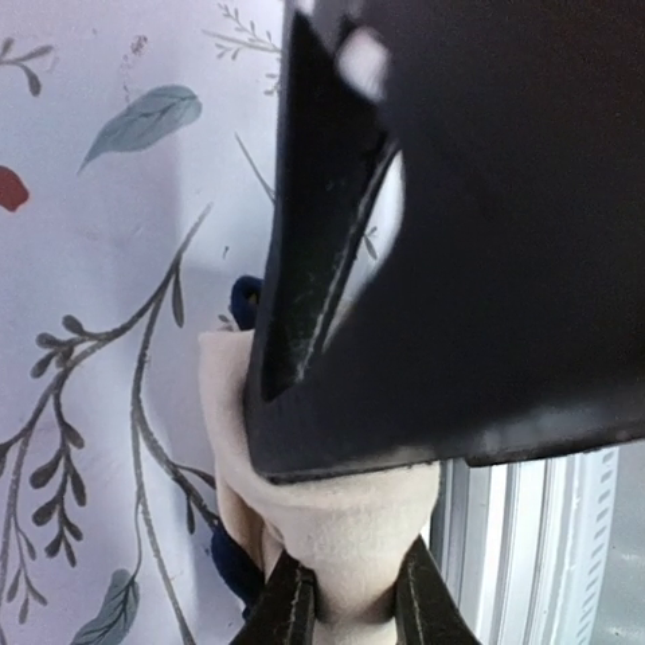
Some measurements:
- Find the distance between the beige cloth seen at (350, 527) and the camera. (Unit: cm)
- roughly 6.7 cm
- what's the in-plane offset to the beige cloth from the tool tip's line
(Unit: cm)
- 0.1 cm to the left, then 2.8 cm up
